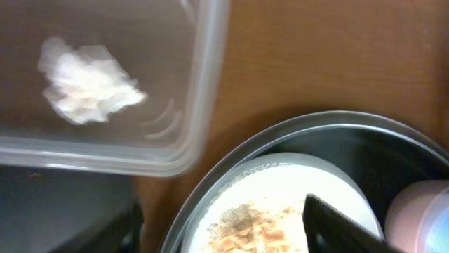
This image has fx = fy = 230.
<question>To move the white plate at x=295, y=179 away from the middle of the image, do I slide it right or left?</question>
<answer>Right.</answer>
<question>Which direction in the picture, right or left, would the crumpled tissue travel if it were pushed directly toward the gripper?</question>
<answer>Right.</answer>
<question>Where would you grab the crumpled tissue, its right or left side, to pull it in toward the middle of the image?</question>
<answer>Right.</answer>
